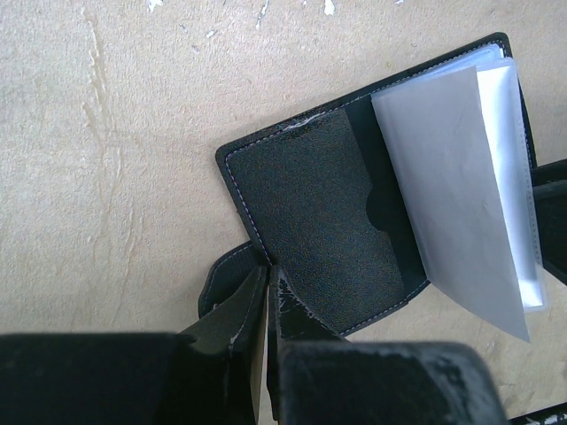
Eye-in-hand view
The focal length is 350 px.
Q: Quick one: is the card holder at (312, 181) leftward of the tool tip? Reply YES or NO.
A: NO
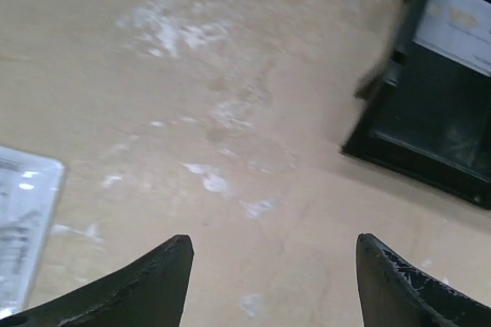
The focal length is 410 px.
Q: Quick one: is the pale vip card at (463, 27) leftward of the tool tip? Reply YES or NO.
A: NO
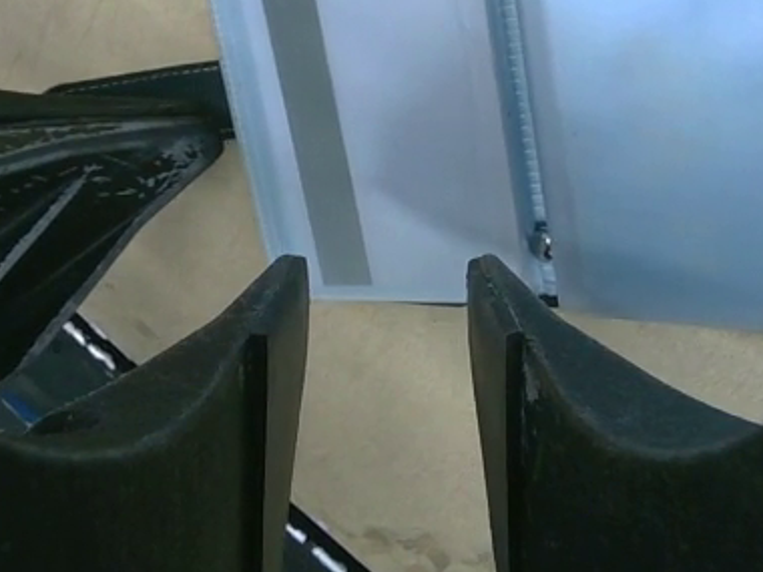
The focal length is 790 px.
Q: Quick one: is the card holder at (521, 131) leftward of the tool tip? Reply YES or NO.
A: NO
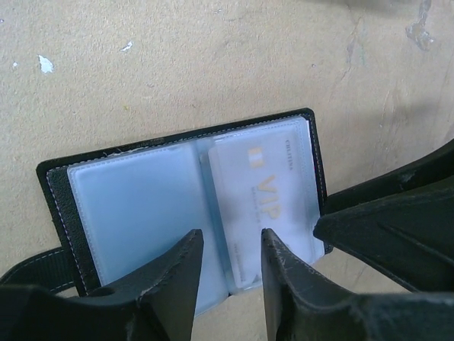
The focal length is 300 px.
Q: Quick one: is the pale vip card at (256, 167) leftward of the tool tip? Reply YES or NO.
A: NO
